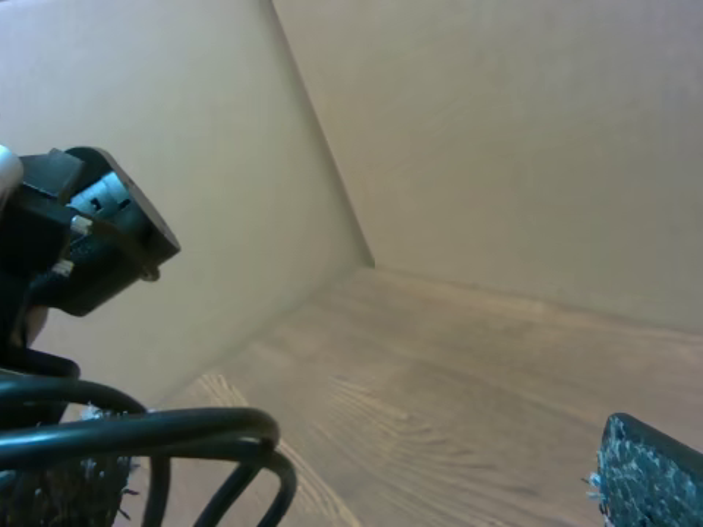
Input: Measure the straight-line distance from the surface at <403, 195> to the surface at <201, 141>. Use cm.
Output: 39.0 centimeters
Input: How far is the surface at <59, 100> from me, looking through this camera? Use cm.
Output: 77.7 centimeters
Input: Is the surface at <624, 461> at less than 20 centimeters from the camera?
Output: yes
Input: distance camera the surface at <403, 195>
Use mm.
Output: 805 millimeters
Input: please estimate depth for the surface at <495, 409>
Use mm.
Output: 521 millimeters
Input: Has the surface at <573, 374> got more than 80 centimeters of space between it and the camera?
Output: no
